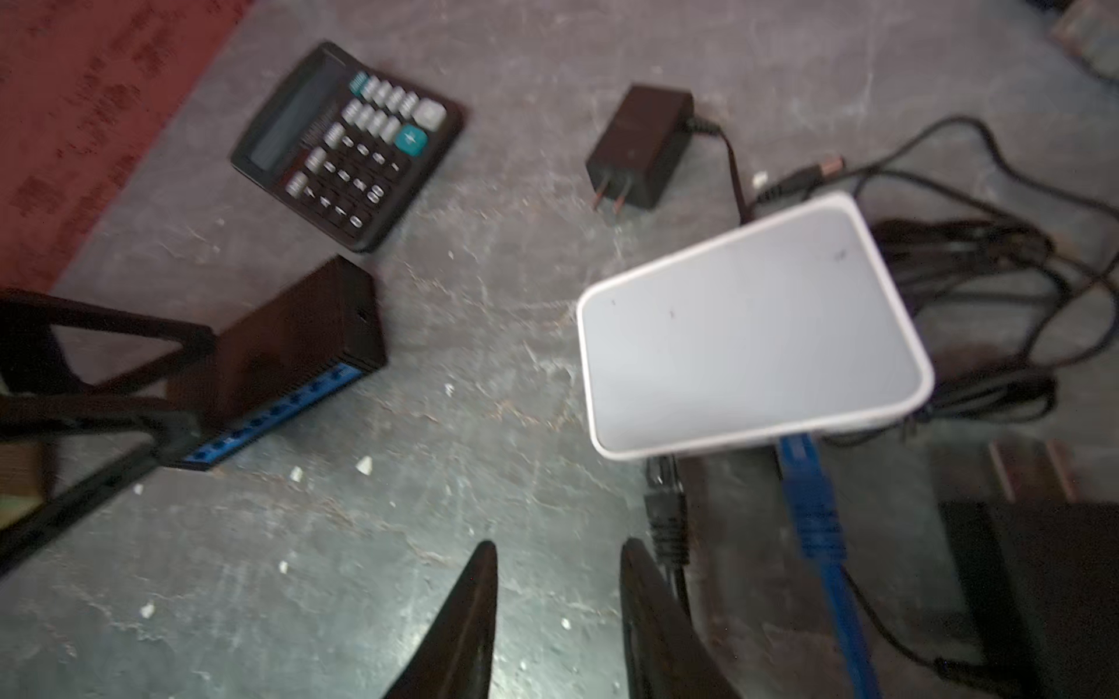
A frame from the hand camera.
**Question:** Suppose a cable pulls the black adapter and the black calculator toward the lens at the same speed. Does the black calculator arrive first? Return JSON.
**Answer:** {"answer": "no"}

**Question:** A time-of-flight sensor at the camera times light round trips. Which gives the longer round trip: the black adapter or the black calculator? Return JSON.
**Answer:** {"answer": "the black calculator"}

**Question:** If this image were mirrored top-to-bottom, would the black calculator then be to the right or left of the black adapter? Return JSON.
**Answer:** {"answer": "left"}

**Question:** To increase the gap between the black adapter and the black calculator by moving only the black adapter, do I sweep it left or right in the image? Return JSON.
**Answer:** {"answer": "right"}

